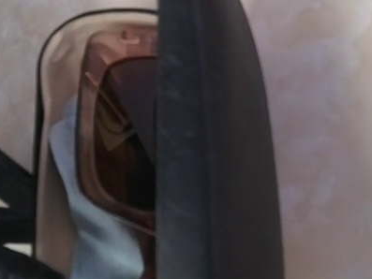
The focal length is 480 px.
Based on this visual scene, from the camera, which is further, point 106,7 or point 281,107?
point 106,7

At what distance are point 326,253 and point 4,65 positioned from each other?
0.534 ft

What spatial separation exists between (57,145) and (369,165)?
0.097m

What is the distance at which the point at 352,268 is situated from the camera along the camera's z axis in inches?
5.56

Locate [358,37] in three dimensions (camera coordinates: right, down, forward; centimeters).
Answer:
(5.8, -3.4, 15.3)

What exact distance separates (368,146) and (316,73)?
3.0 centimetres

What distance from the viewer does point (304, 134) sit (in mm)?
155

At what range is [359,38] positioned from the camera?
0.153m

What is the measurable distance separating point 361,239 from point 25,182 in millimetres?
105

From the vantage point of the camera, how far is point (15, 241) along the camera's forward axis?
0.537 feet

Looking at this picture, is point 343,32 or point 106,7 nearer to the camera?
point 343,32

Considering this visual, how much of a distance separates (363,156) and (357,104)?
0.057ft

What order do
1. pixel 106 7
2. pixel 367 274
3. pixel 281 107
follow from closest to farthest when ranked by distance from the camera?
pixel 367 274 → pixel 281 107 → pixel 106 7

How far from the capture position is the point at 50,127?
0.473 feet

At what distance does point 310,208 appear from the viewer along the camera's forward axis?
150 mm

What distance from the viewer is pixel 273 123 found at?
0.523 ft

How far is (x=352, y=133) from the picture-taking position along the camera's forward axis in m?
0.149

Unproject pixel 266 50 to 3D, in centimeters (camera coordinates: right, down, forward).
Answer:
(2.8, -3.2, 16.5)

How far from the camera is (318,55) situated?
6.22 inches

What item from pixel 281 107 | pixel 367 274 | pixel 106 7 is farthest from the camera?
pixel 106 7

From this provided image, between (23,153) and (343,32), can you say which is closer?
(343,32)

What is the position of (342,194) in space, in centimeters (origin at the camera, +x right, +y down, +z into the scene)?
(4.9, 1.8, 14.7)
